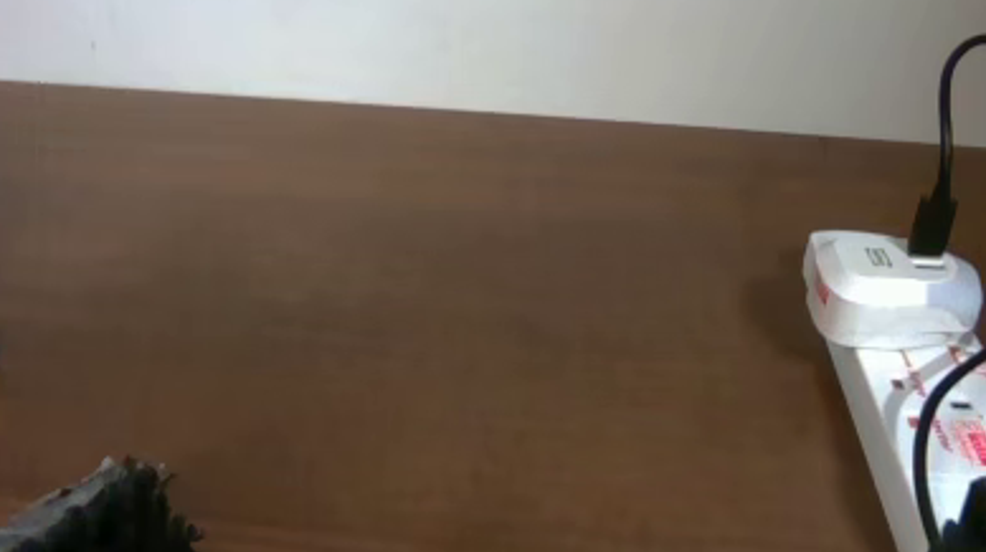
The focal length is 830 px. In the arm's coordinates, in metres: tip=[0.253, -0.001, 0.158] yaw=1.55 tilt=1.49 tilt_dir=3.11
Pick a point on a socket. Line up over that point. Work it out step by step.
Socket: at (918, 393)
Going straight down, the gripper lands: below the picture
Error right in the picture ≈ 0.149 m
Error up in the picture ≈ 0.190 m
Picture right, in the arm's axes = (cos(yaw), sin(yaw)) = (cos(1.55), sin(1.55)) = (0.021, 1.000)
Picture up, in the arm's axes = (-sin(yaw), cos(yaw)) = (-1.000, 0.021)
Move = error right × picture right + error up × picture up = 0.149 × (0.021, 1.000) + 0.190 × (-1.000, 0.021) = (-0.187, 0.153) m
New position = tip + move = (0.253, -0.001) + (-0.187, 0.153) = (0.066, 0.152) m
Length of the move = √((-0.187)² + 0.153²) = 0.242 m
Already lined up (within 0.02 m)? 0.242 ≥ 0.02, so no
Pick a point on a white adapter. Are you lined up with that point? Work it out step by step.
White adapter: at (893, 279)
Going straight down, the gripper lands: below the picture
Error right in the picture ≈ 0.143 m
Error up in the picture ≈ 0.227 m
Picture right, in the arm's axes = (cos(yaw), sin(yaw)) = (cos(1.55), sin(1.55)) = (0.021, 1.000)
Picture up, in the arm's axes = (-sin(yaw), cos(yaw)) = (-1.000, 0.021)
Move = error right × picture right + error up × picture up = 0.143 × (0.021, 1.000) + 0.227 × (-1.000, 0.021) = (-0.224, 0.148) m
New position = tip + move = (0.253, -0.001) + (-0.224, 0.148) = (0.029, 0.147) m
Length of the move = √((-0.224)² + 0.148²) = 0.268 m
Lined up (within 0.02 m)? 0.268 ≥ 0.02, so no
